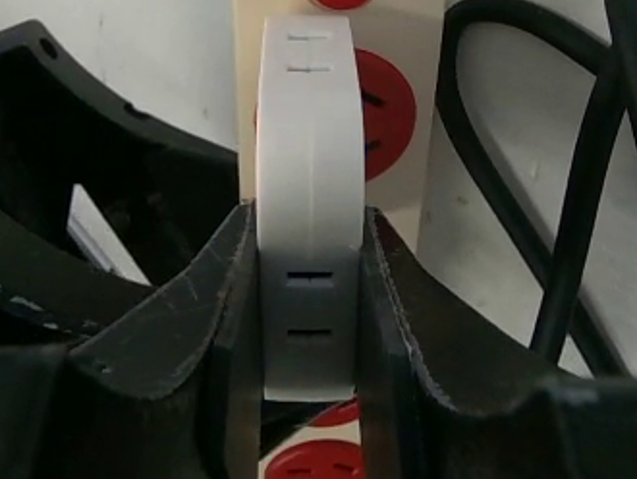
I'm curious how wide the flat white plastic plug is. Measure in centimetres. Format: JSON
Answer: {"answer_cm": 1.7}
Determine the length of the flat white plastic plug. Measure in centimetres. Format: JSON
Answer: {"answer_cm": 6.9}
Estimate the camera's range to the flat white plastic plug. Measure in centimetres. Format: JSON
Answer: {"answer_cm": 12.1}
